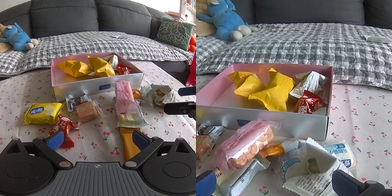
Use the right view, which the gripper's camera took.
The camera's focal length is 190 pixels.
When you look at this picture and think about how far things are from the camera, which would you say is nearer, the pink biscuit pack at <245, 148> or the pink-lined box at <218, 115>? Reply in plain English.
The nearer one is the pink biscuit pack.
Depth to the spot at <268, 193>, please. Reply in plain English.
The depth is 19.7cm.
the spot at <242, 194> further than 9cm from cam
yep
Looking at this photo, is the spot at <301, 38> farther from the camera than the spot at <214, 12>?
nope
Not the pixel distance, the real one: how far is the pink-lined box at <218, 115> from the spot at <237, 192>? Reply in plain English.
About 14.6cm, straight-line.
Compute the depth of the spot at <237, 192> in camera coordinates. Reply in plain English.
It's 18.3cm away.
